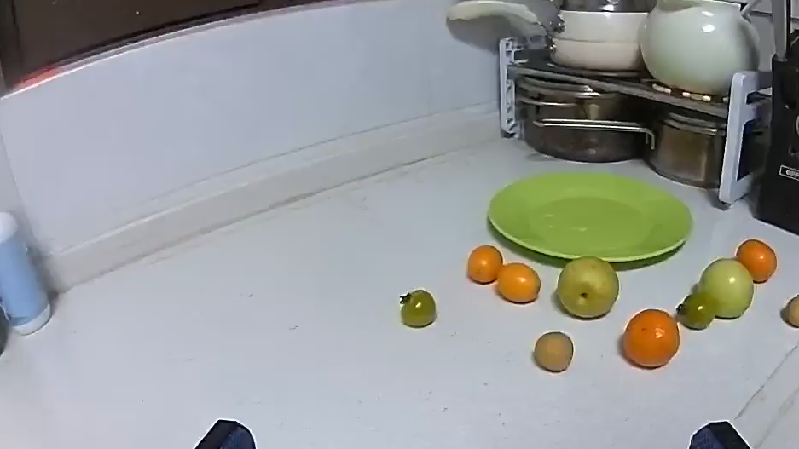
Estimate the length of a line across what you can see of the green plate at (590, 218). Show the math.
Real size ≈ 22.2 cm
Edge pixels: (487, 211), (693, 221)
Size in pixels = √((693 − 487)² + (221 − 211)²) = 206 px
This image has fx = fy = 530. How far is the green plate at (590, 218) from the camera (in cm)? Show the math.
Depth = focal length × real size ÷ size in pixels = 530 × 22.2 ÷ 206 = 57.1 cm
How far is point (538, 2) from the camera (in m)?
0.755
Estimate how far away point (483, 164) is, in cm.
74.1
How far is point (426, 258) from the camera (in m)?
0.514
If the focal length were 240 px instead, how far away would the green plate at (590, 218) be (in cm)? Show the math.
Depth = focal length × real size ÷ size in pixels = 240 × 22.2 ÷ 206 = 25.9 cm
